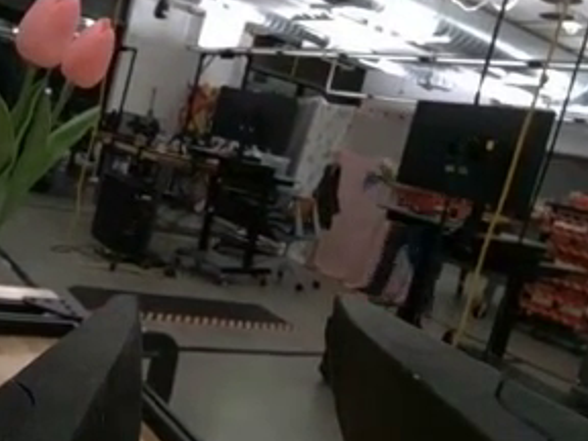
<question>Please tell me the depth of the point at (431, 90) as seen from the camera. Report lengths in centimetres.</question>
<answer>around 544.6 centimetres</answer>
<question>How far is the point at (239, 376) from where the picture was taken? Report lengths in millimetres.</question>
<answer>around 3084 millimetres</answer>
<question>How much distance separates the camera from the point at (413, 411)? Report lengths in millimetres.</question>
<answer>around 79 millimetres</answer>
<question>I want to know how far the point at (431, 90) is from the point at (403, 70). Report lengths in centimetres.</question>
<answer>around 27.5 centimetres</answer>
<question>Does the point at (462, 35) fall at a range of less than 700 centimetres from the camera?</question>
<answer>yes</answer>
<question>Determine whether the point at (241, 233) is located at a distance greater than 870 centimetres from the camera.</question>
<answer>no</answer>
